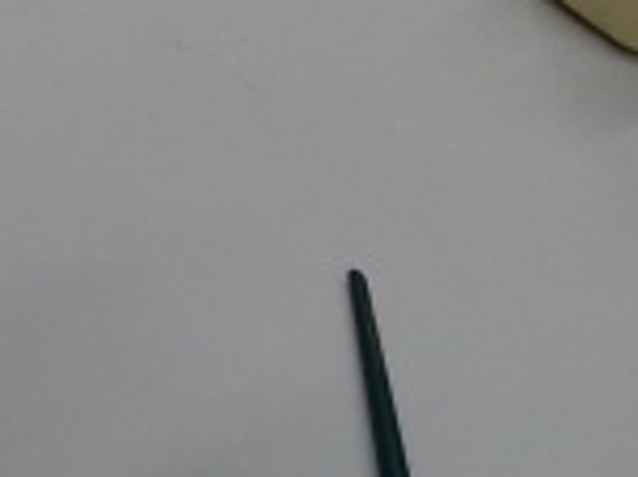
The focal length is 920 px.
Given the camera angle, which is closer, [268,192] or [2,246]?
[2,246]

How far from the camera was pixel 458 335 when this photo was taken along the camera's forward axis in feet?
0.894

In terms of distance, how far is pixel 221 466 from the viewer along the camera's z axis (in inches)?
8.99

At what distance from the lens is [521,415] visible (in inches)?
10.07

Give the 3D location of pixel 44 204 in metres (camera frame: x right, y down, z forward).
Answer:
(-0.087, -0.011, 0.282)

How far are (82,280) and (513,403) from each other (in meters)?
0.127

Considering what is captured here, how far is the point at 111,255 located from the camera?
27.3cm

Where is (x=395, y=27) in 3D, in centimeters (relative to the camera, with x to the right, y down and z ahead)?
(2.9, -8.4, 38.3)

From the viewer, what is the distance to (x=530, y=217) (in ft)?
1.030

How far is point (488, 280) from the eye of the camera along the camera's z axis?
0.290 metres

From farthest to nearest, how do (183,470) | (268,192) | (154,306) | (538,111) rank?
1. (538,111)
2. (268,192)
3. (154,306)
4. (183,470)

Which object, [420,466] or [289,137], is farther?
[289,137]

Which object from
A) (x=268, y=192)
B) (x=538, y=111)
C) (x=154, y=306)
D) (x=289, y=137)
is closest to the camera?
(x=154, y=306)

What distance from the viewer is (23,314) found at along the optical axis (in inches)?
9.89

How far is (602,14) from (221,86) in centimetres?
15.9

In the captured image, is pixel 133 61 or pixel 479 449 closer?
pixel 479 449

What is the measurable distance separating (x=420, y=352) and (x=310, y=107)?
11.3 cm

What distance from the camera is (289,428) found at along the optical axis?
240 millimetres

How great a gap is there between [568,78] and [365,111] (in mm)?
87

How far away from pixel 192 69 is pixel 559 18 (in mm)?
160

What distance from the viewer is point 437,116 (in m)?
0.345

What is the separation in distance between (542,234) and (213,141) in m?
0.113

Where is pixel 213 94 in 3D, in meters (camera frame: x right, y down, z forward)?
(-0.039, -0.052, 0.335)
